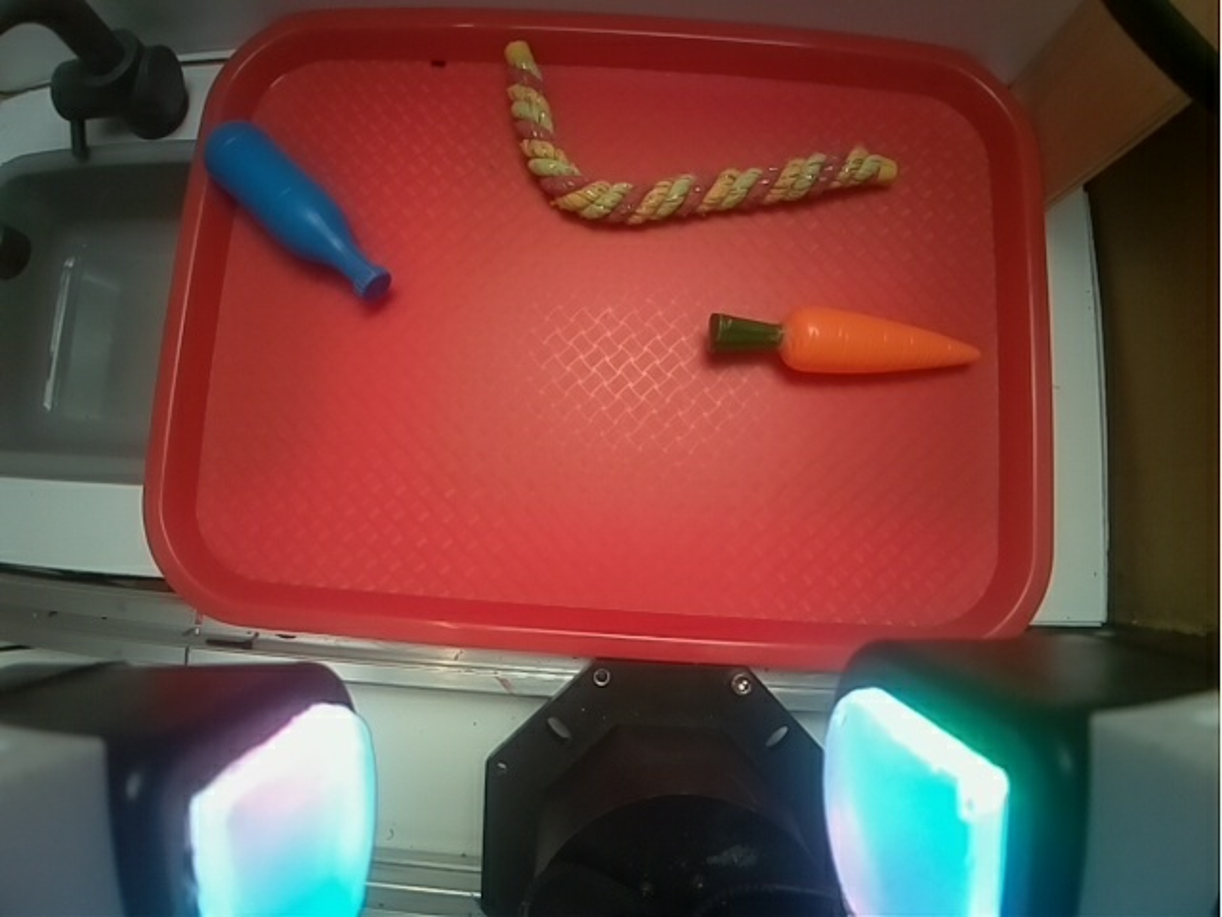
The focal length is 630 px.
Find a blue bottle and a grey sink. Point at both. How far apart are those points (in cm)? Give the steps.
Blue bottle: pixel (287, 207), depth ~ 28.3 cm
Grey sink: pixel (77, 308), depth ~ 32.4 cm
Offset in the image plane ~ 14.4 cm
Depth offset = 32.4 - 28.3 = 4.1 cm
Total distance = sqrt(offset in the image plane**2 + depth offset**2) = sqrt(14.4**2 + 4.1**2) = 15.0 cm
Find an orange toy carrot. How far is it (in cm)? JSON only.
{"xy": [858, 342], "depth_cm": 28.5}
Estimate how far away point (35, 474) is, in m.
0.312
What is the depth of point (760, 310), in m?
0.301
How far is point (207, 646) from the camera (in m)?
0.299
